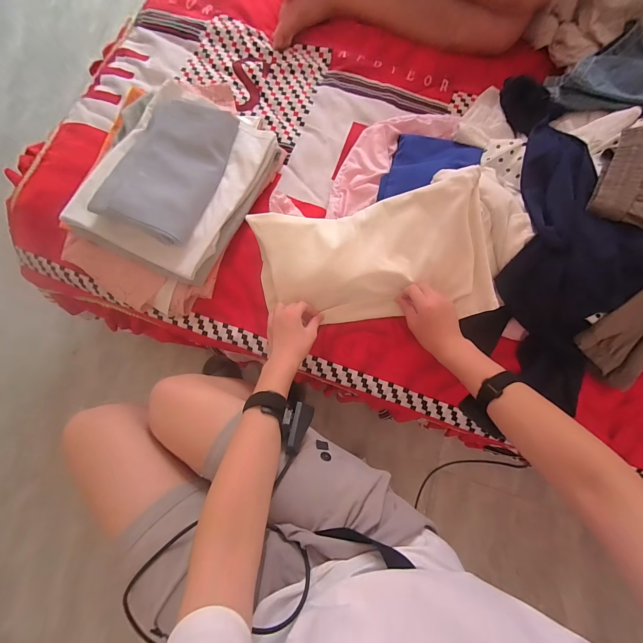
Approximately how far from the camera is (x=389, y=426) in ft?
3.26

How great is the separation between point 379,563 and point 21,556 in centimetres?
126.8

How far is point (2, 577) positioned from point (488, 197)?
1699 mm

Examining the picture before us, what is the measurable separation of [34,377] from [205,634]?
43.49 inches

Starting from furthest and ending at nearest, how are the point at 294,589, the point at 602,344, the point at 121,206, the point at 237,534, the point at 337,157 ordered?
1. the point at 337,157
2. the point at 602,344
3. the point at 121,206
4. the point at 294,589
5. the point at 237,534

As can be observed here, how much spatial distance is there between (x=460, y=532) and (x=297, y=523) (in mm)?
798

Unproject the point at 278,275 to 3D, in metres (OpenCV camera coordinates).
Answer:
(-0.078, -0.084, 0.555)

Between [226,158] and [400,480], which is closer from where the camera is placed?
[226,158]

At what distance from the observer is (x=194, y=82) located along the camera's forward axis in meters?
0.66

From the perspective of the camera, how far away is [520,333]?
56.3 cm

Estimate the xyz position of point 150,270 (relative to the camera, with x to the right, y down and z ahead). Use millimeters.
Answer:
(-309, -92, 551)

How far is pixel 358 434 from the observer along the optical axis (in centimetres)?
100.7

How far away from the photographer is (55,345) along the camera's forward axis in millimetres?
983

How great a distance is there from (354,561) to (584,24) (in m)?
1.11

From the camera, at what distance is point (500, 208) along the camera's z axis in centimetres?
50.8

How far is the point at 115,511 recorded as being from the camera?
1.386 feet

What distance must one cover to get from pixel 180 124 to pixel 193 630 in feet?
2.23

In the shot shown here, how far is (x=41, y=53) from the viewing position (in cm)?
120.5

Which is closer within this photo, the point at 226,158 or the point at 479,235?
the point at 479,235

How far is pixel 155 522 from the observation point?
1.345 ft

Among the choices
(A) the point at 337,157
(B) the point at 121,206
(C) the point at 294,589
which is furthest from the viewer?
(A) the point at 337,157

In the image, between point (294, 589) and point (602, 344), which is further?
point (602, 344)

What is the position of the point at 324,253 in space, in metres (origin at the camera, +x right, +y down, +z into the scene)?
(0.005, -0.122, 0.543)
